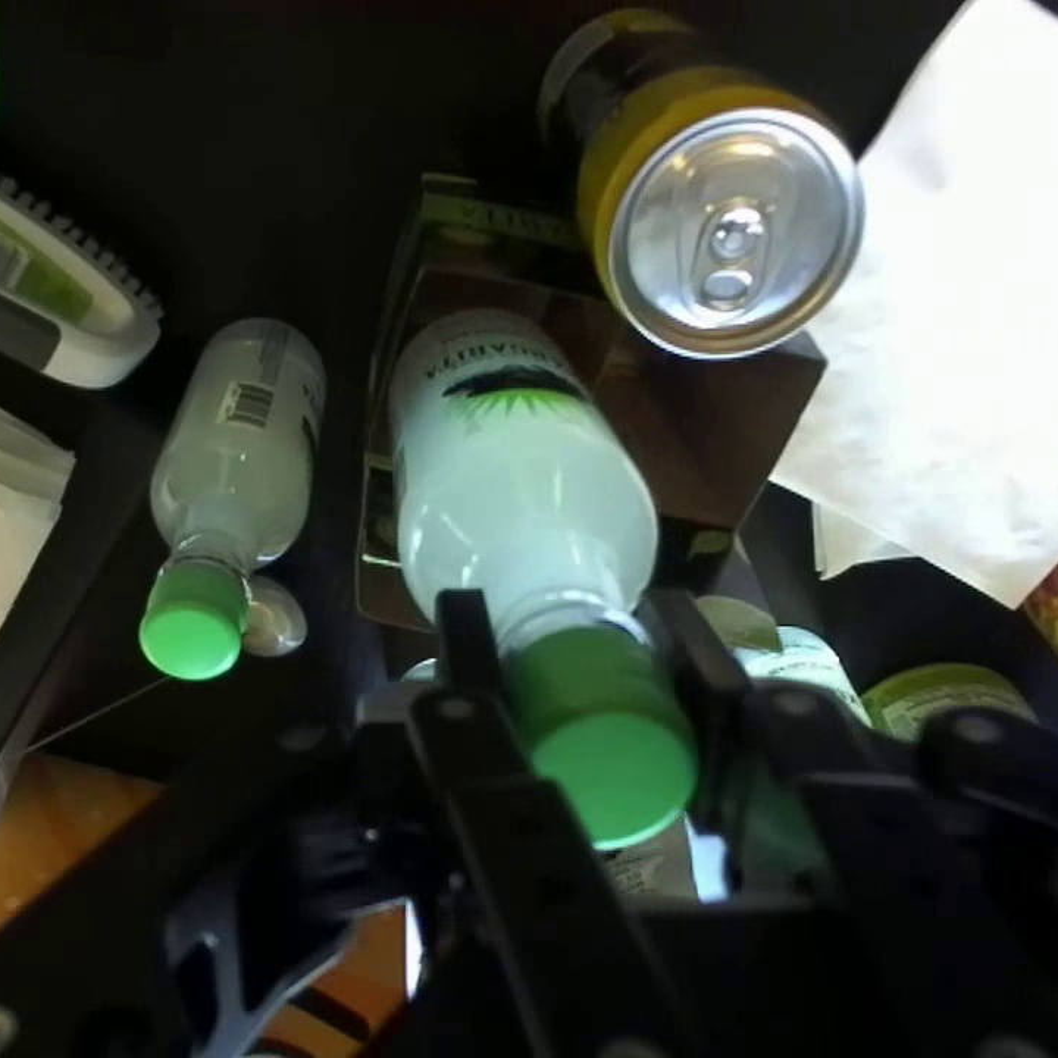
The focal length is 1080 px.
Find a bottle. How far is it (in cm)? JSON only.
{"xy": [234, 465], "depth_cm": 31.7}
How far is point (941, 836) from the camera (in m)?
0.096
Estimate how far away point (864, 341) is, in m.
0.392
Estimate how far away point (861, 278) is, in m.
0.380
